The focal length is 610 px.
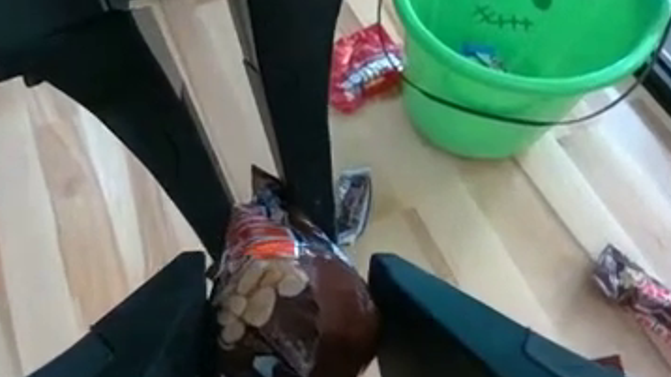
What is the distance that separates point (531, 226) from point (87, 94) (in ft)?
1.361

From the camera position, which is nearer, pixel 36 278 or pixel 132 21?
pixel 132 21

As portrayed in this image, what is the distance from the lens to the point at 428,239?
464 millimetres

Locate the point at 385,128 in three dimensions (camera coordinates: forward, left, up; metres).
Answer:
(0.509, -0.038, 0.049)

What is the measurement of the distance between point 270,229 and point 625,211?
1.446 feet

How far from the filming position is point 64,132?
48.5 centimetres

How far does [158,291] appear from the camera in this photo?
85 millimetres

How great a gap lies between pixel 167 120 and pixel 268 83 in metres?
0.021

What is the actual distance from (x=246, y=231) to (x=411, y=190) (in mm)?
381

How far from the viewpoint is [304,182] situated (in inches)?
5.13

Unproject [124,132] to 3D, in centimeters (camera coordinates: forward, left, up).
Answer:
(11.5, 4.2, 1.1)

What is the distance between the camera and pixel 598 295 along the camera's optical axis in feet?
1.485

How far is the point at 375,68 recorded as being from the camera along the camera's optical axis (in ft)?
1.718

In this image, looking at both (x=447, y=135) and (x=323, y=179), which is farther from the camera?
(x=447, y=135)

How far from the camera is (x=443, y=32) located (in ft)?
1.701

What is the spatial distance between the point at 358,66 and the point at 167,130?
0.420 meters

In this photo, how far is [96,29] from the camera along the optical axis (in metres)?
0.100

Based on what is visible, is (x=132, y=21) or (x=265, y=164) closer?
(x=132, y=21)

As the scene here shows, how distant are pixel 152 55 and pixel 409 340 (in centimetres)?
6.7

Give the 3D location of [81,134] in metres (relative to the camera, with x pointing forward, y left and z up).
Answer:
(0.486, 0.212, 0.046)

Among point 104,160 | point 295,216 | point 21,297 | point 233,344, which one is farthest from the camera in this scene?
point 104,160

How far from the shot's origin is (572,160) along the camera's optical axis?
1.659ft

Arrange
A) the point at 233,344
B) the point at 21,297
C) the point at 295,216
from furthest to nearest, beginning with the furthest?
1. the point at 21,297
2. the point at 295,216
3. the point at 233,344
